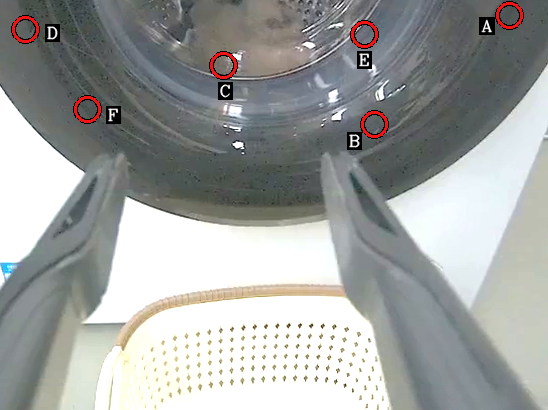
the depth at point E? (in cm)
46.3 cm.
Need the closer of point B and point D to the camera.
Point D.
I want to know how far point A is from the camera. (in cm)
39.2 cm.
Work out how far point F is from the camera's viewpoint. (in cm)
42.2 cm.
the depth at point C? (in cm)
47.3 cm.
